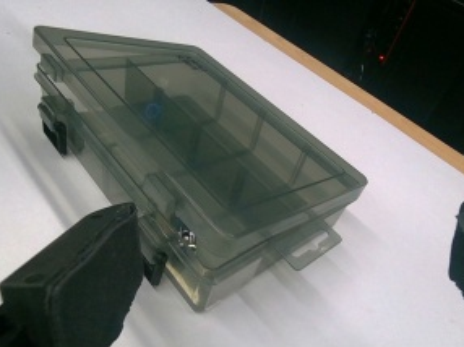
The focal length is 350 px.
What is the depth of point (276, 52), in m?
0.498
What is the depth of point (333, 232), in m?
0.206
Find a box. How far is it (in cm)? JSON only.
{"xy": [189, 149], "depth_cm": 25.2}
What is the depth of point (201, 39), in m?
0.453
